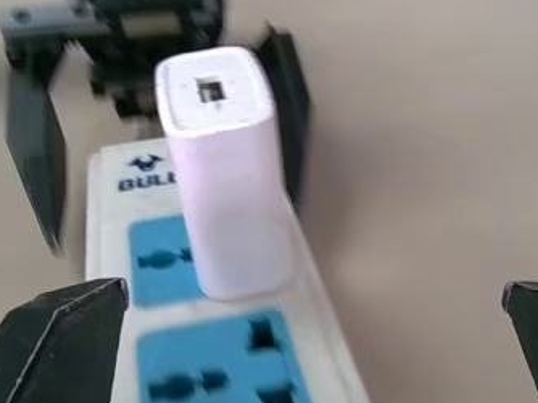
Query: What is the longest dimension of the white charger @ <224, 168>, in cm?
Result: Around 6 cm, longest side.
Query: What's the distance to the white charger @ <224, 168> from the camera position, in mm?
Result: Estimated at 141 mm.
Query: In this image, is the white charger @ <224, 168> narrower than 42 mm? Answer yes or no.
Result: yes
